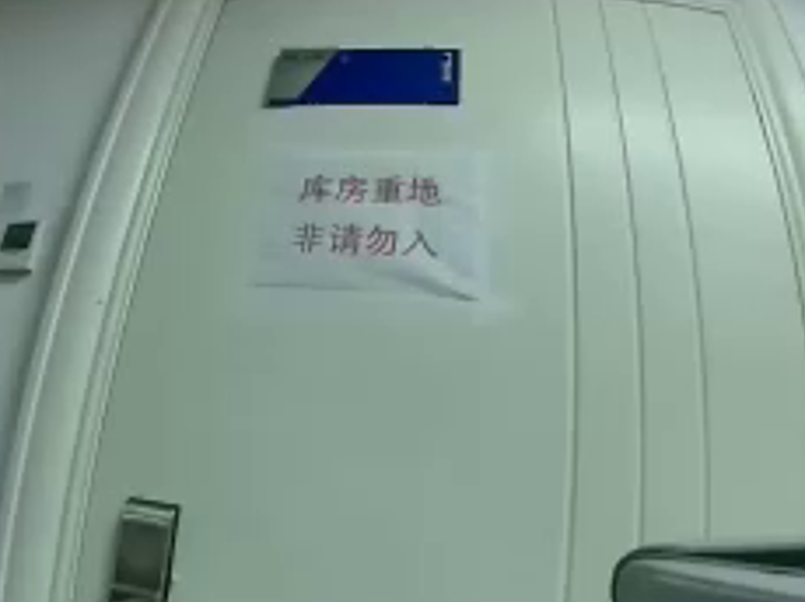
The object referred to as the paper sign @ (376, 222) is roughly 0.286 m long.
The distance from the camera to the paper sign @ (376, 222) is 0.651 m.
